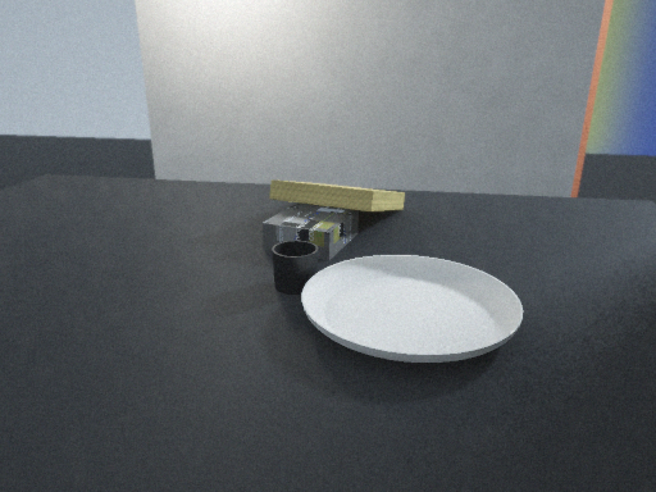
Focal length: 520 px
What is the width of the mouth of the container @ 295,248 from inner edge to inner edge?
Approximately 3.2 centimeters.
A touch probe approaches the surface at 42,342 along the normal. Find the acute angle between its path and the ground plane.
Approximately 90°.
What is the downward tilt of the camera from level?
Approximately 21°.
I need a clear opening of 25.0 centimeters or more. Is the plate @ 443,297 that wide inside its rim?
No.
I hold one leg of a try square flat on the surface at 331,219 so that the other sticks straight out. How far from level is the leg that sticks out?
Approximately 89°.
